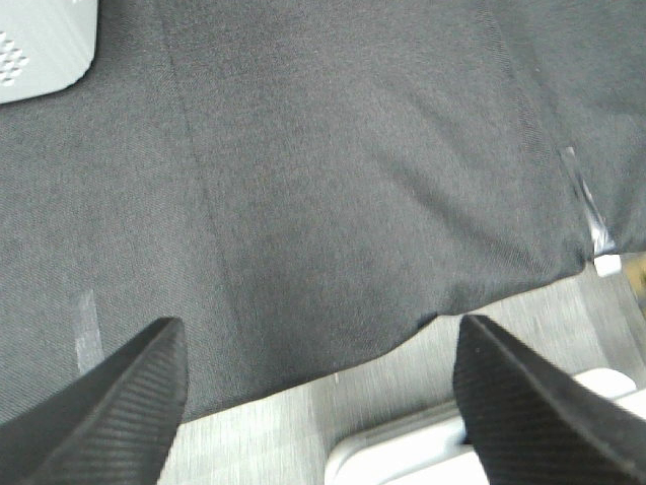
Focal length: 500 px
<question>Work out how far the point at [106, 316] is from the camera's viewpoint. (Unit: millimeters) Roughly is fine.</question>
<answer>The camera is 354 mm from the point at [106, 316].</answer>
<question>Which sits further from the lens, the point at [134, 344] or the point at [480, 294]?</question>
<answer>My answer is the point at [480, 294].</answer>
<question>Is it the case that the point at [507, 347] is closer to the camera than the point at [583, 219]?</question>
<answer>Yes.</answer>
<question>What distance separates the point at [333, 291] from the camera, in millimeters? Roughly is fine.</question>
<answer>Close to 371 mm.</answer>
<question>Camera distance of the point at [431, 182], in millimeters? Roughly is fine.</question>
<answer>Its depth is about 399 mm.</answer>
